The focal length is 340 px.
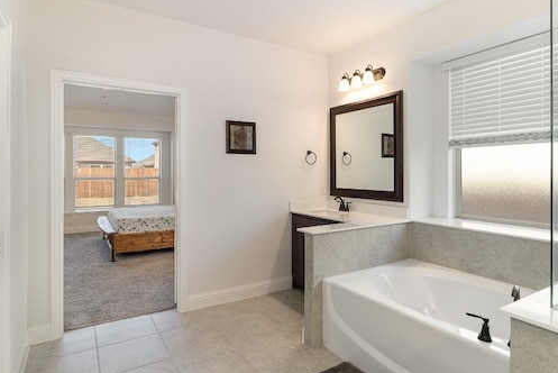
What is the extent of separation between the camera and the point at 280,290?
12.2 feet

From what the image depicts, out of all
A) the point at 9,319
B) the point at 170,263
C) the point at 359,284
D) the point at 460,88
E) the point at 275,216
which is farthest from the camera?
the point at 170,263

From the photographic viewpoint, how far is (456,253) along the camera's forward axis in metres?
2.71

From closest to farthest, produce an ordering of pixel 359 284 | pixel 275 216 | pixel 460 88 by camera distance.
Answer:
pixel 359 284, pixel 460 88, pixel 275 216

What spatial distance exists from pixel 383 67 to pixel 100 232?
248 inches

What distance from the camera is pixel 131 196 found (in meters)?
7.75

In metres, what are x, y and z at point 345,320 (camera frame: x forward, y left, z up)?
(2.34, -0.45, -0.90)

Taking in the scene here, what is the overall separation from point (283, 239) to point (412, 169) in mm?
1522

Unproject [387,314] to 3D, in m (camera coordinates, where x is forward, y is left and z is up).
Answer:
(2.02, -0.64, -0.74)

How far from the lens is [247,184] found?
3481 millimetres

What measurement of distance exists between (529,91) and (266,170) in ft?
7.65

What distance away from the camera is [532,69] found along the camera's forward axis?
2419 mm

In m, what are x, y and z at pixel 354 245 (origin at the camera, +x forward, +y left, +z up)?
(2.70, -0.59, -0.46)

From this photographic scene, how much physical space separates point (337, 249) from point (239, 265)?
1.23m

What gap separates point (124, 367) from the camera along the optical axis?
2.30 m

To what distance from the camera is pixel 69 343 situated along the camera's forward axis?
2623mm

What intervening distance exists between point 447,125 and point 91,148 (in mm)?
6945

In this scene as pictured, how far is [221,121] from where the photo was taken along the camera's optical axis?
3310 mm

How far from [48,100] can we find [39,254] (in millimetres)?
1149

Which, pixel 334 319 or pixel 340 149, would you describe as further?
pixel 340 149

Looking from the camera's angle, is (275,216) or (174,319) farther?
(275,216)

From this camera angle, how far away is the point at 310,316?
2.53 metres

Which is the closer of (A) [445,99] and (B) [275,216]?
(A) [445,99]
